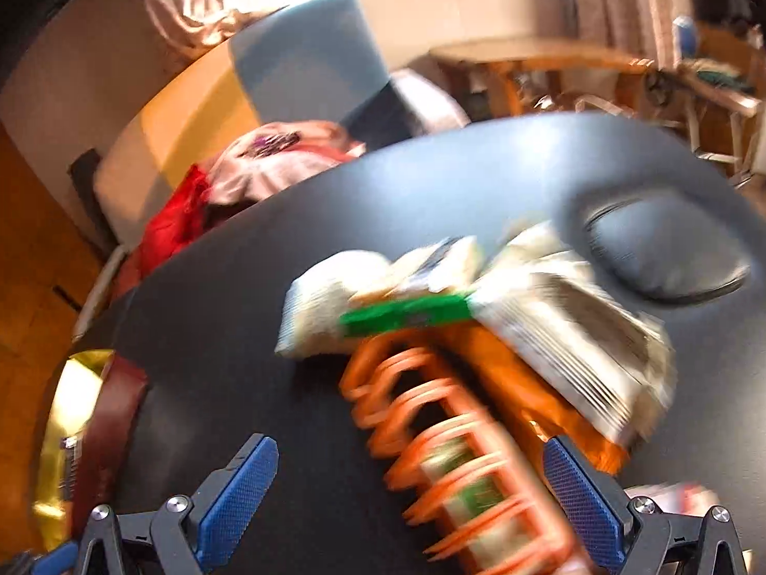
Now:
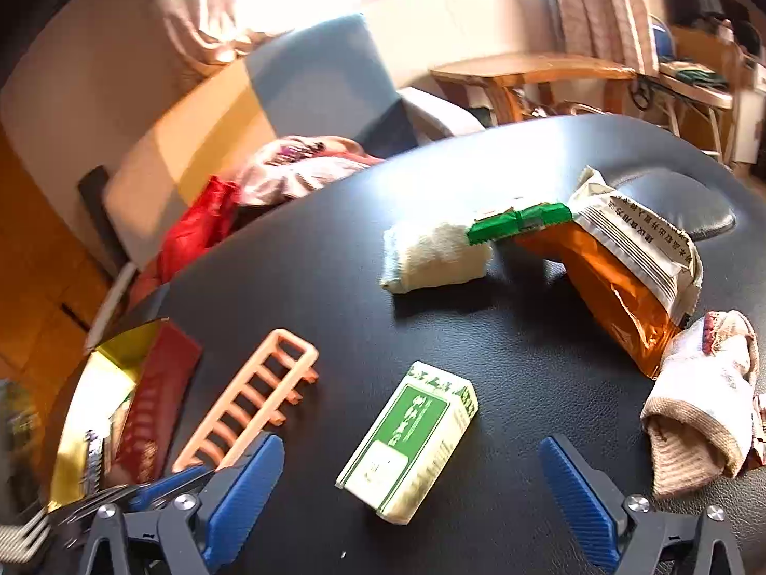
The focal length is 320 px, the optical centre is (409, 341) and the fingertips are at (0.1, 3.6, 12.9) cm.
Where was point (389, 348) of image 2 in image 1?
[281, 421]
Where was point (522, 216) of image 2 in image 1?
[404, 309]
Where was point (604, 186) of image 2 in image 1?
[542, 249]
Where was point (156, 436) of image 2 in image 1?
[109, 462]
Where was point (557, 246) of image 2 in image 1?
[454, 349]
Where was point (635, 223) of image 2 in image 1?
[572, 313]
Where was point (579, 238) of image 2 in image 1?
[483, 342]
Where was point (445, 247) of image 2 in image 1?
[332, 323]
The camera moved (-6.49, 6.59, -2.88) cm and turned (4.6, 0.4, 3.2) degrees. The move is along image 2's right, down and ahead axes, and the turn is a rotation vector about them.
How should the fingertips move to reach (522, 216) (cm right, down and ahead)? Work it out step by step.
Same point in image 1: (404, 309)
Lens distortion: too large to triangulate
Depth by eye ≈ 15.8 cm
Right of the camera ≈ 6.2 cm
Down from the camera ≈ -6.8 cm
Offset = (right, down, depth) - fingertips = (6.2, -6.8, 15.8) - (0.1, 3.6, 12.9) = (6.1, -10.4, 2.9) cm
Would the fingertips close on that exact spot? no
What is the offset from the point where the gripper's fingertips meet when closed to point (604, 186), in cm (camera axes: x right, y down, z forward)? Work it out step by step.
Same point in image 1: (542, 249)
Lens distortion: too large to triangulate
Depth by eye ≈ 16.0 cm
Right of the camera ≈ 12.5 cm
Down from the camera ≈ -10.0 cm
Offset = (right, down, depth) - fingertips = (12.5, -10.0, 16.0) - (0.1, 3.6, 12.9) = (12.4, -13.6, 3.1) cm
Would the fingertips close on that exact spot? no
